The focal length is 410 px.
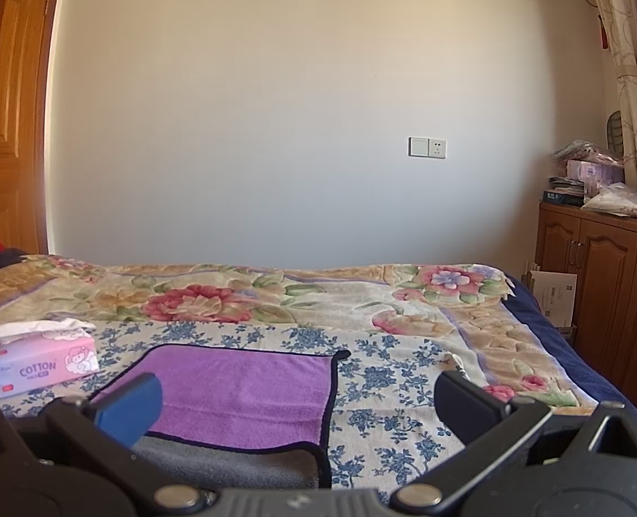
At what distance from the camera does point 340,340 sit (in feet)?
2.26

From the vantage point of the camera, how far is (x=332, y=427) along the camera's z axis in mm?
427

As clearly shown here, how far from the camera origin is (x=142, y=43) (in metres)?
1.73

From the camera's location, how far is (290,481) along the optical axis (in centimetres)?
30.3

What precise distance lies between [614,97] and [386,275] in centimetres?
166.5

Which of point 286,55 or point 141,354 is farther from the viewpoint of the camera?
point 286,55

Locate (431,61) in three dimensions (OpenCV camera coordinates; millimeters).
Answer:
(532, -921, 1719)

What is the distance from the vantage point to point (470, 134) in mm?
1776

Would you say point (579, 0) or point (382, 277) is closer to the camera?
point (382, 277)

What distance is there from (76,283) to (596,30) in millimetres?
2593

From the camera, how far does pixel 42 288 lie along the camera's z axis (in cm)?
86.5

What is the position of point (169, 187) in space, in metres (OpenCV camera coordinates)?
(-0.711, -0.347, 1.879)

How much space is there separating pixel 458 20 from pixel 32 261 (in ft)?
6.63

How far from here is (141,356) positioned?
574 mm

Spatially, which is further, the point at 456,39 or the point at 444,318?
the point at 456,39

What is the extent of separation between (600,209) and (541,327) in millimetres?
829

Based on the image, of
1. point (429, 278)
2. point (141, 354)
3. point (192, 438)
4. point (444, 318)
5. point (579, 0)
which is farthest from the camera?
point (579, 0)

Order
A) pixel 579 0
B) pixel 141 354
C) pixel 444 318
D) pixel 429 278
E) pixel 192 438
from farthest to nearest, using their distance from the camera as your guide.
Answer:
pixel 579 0 → pixel 429 278 → pixel 444 318 → pixel 141 354 → pixel 192 438

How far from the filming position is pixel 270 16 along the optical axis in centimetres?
170.1

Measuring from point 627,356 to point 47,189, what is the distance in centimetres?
273.1

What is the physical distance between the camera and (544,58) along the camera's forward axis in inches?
65.70

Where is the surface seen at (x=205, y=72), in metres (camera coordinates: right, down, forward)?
(-0.521, -0.885, 1.764)

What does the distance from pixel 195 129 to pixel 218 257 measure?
24.48 inches
